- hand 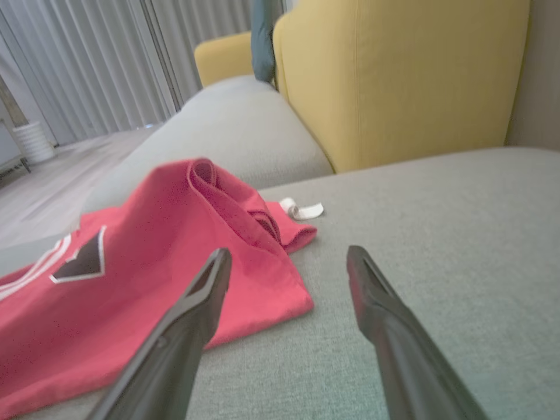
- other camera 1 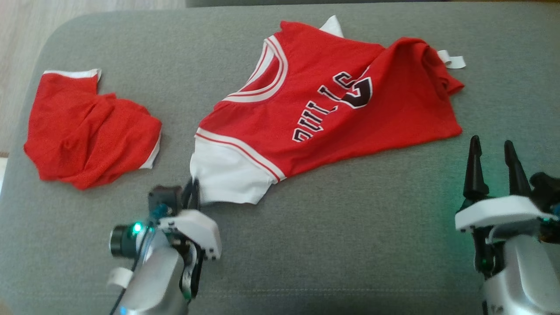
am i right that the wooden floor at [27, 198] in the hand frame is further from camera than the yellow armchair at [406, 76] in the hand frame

Yes.

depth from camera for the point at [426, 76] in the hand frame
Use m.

About 0.455 meters.

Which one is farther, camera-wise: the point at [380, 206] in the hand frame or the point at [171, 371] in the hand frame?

The point at [380, 206] in the hand frame.

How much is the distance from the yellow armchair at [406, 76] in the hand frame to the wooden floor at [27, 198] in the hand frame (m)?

About 2.431 meters.

